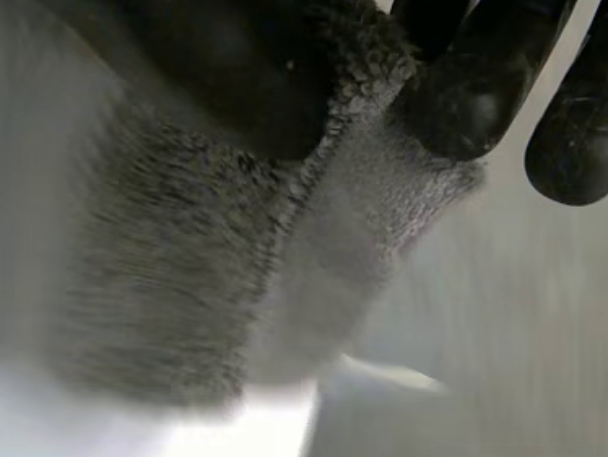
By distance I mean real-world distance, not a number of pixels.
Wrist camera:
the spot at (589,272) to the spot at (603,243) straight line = 0.038 metres
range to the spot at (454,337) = 0.736 metres
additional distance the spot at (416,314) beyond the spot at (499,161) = 0.106 metres
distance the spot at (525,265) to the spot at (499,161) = 0.126 metres
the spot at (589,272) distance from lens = 0.662 metres
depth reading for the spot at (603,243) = 0.644 metres
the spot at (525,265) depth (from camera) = 0.675 metres
